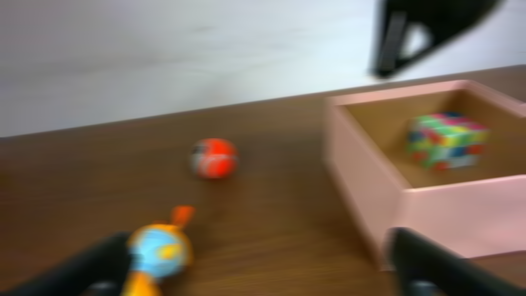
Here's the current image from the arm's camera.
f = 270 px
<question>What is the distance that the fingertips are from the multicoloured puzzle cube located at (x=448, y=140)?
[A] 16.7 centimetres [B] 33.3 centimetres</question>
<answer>B</answer>
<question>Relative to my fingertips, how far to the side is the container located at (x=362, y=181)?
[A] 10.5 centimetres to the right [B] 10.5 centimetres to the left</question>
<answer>A</answer>
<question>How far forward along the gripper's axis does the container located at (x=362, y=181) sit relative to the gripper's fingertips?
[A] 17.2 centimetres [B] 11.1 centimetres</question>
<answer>A</answer>
